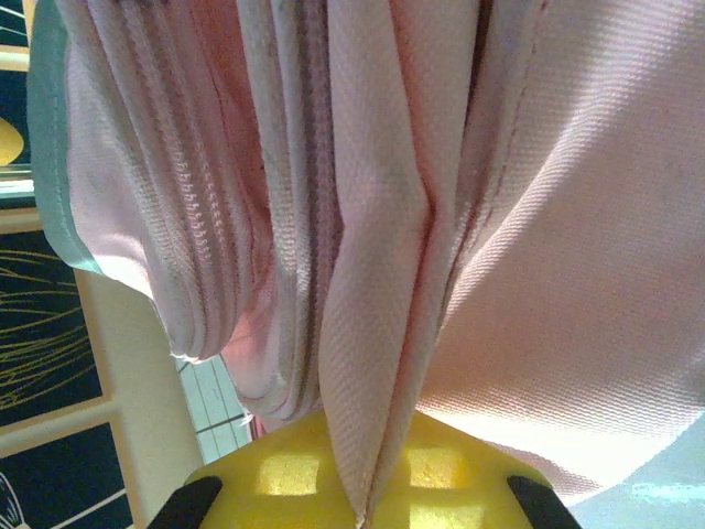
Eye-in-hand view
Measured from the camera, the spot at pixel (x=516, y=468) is 6.4 centimetres away.
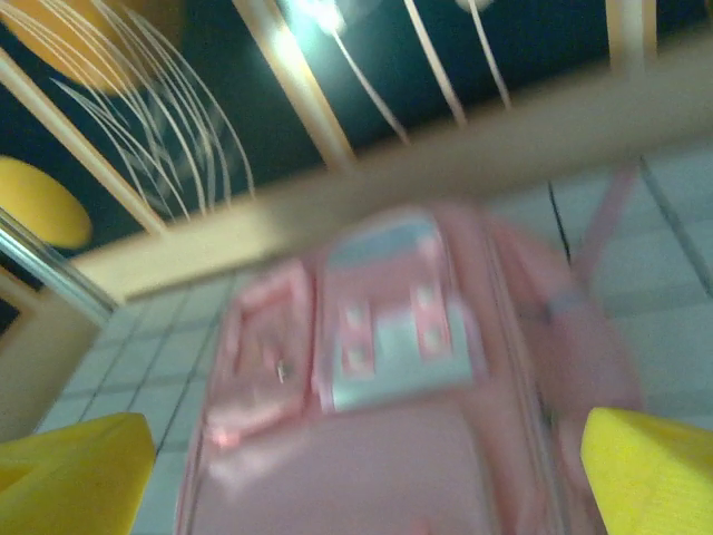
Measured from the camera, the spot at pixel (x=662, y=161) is 49.5 centimetres away.
